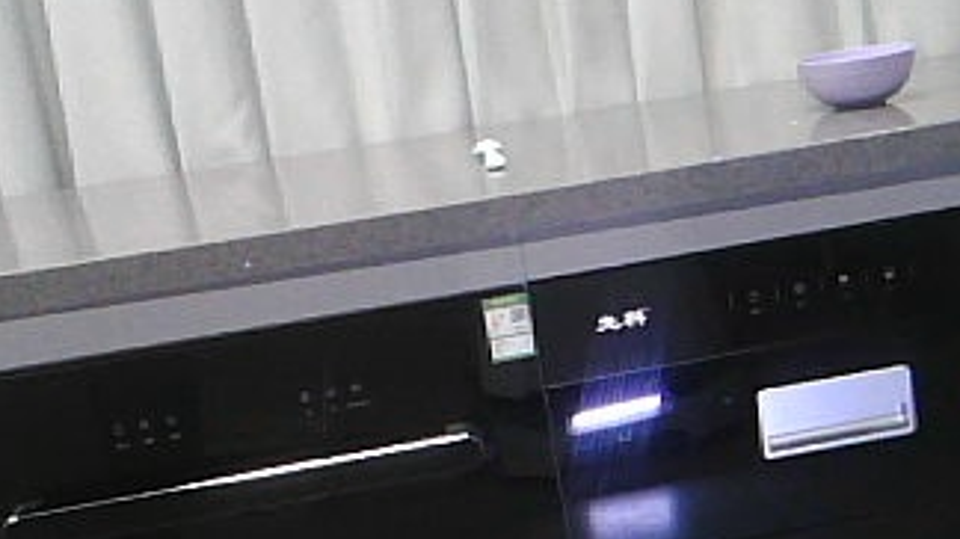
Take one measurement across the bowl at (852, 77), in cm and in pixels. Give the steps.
True span ≈ 11.4 cm
Edges: (805, 84), (910, 69)
Span in pixels = √((910 - 805)² + (84 - 69)²) = 106 px
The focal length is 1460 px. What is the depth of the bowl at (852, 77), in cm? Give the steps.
Depth = focal length · true span / span in pixels = 1460 · 11.4 / 106 = 157.0 cm
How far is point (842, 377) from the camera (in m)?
1.49
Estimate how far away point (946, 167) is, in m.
1.44
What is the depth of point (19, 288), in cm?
133.4
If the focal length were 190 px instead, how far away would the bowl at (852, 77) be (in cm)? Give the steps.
Depth = focal length · true span / span in pixels = 190 · 11.4 / 106 = 20.4 cm
